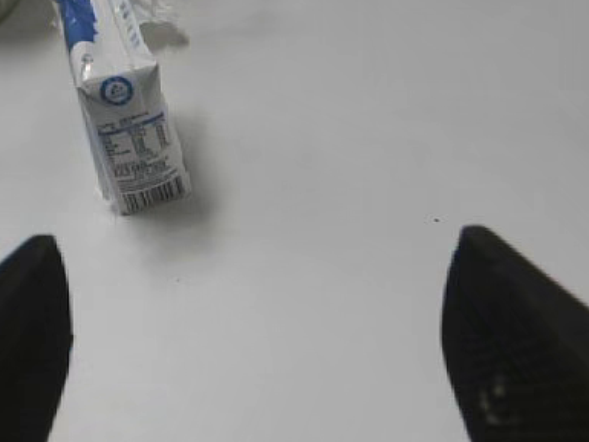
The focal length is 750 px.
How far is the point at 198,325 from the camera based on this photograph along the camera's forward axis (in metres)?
0.349

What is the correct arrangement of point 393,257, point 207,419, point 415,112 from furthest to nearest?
point 415,112 → point 393,257 → point 207,419

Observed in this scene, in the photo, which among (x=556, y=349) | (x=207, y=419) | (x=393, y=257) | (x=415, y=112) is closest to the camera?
(x=556, y=349)

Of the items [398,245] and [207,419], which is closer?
[207,419]

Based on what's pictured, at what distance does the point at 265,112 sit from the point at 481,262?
1.037ft

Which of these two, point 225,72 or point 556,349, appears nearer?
point 556,349

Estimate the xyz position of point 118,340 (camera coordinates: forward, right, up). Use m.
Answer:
(0.346, -0.080, -0.054)

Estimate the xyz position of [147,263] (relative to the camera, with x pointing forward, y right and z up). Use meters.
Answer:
(0.366, -0.071, -0.021)

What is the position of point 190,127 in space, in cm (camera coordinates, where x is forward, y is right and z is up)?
(41.0, -5.8, 5.1)

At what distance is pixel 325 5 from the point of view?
461mm

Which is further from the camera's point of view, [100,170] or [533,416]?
[100,170]

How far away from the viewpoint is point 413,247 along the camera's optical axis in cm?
36.7

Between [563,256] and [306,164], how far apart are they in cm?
13.2

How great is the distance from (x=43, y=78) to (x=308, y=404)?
0.807 feet

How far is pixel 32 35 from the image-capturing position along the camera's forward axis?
45.4cm

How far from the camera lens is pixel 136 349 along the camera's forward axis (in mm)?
343

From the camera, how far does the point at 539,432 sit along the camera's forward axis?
9.4cm

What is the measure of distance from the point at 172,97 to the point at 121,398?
0.565ft

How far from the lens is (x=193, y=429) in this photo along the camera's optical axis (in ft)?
1.064

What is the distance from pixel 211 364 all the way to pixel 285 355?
0.107ft

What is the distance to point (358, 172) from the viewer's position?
1.284ft

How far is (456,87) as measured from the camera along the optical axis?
1.379 ft

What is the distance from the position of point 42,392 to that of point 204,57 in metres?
0.354
